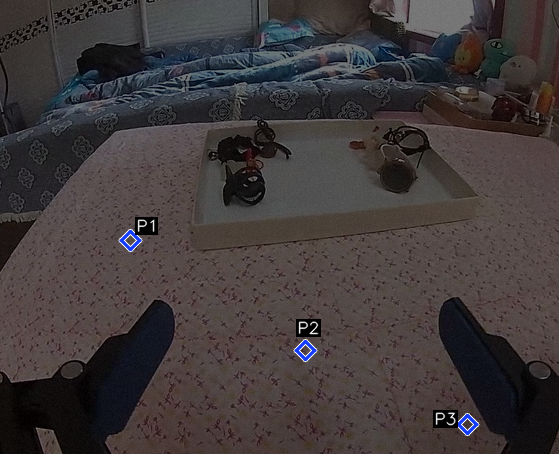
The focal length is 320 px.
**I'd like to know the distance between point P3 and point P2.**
143 mm

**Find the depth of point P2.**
242 mm

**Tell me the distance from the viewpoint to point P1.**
345 mm

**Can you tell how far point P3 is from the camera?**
175 mm

